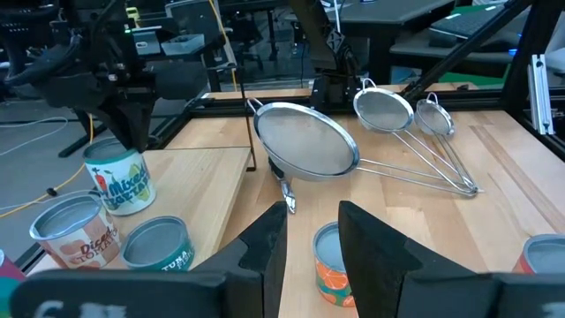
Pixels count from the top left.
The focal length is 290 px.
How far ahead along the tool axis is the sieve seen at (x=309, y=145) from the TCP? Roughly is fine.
approximately 37 centimetres

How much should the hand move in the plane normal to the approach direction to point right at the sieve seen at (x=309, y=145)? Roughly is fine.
right 3 centimetres; down 8 centimetres

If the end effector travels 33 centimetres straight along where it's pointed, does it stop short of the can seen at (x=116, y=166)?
no

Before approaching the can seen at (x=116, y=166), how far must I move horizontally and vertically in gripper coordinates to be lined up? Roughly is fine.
left 21 centimetres; down 6 centimetres

